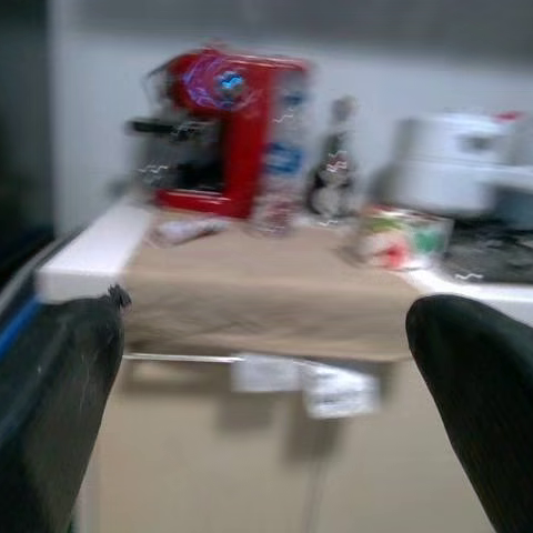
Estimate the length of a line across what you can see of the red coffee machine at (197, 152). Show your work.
Actual size ≈ 27.1 cm
Edge pixels: (176, 206), (236, 54)
Size in the image = √((236 - 176)² + (206 - 54)²) = 163 px
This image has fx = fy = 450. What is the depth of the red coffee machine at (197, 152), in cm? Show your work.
Depth = focal length × actual size / size in the image = 450 × 27.1 / 163 = 74.8 cm
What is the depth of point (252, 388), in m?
0.477
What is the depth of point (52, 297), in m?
0.461
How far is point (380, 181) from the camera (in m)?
1.004
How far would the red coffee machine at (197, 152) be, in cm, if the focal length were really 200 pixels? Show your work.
Depth = focal length × actual size / size in the image = 200 × 27.1 / 163 = 33.3 cm
